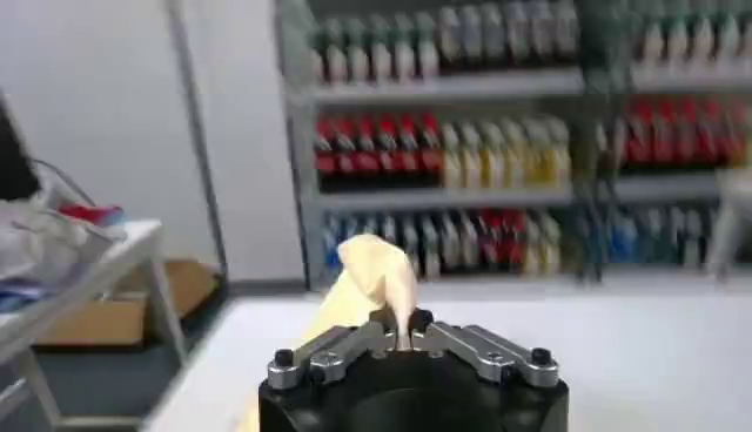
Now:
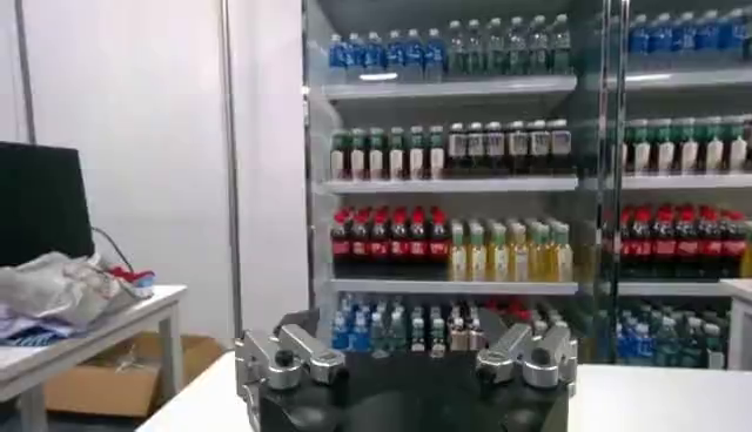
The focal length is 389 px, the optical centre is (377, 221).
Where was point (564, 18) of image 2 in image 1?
out of view
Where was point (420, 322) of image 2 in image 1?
[412, 233]
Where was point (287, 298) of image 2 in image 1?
[270, 212]
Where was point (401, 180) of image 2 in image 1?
[388, 83]
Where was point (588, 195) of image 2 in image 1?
[594, 95]
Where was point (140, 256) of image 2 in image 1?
[95, 182]
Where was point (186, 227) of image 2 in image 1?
[144, 144]
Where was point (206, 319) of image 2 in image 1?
[184, 240]
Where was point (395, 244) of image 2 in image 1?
[385, 158]
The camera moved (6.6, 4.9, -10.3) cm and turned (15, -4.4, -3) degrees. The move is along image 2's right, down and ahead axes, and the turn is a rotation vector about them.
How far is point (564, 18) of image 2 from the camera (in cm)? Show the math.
Same point in image 1: out of view, so can't triangulate
Depth by eye ≈ 136.7 cm
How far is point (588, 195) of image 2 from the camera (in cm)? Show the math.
Same point in image 1: (594, 95)
Lens distortion: small
With the camera's turn undone = (594, 95) rotated by (-15, 4.4, 3) degrees = (628, 210)
Disparity in x = 628 - 588 = 40 px
Pixels from centre = 628 - 377 = 251 px
Depth = (focal length · move right - pixels from centre · move ahead) / disparity = (389 · 6.6 - 251 · (-10.3)) / 40 = (2567.4 - (-2585.3)) / 40 = 5152.7 / 40 = 128.8 cm
